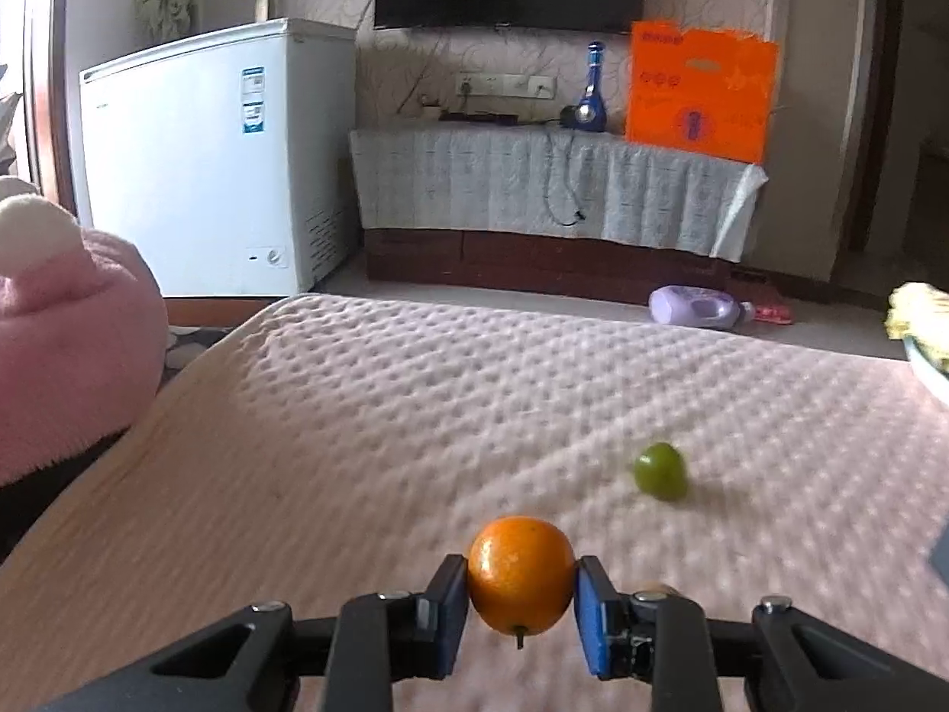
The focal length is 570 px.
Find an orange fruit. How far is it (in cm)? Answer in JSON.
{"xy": [521, 562], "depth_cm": 13.8}
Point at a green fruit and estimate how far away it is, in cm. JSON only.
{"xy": [661, 476], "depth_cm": 27.5}
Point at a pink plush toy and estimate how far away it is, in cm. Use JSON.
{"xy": [37, 348], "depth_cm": 20.0}
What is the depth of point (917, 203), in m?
2.625
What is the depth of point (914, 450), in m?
0.331
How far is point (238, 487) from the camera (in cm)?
26.3
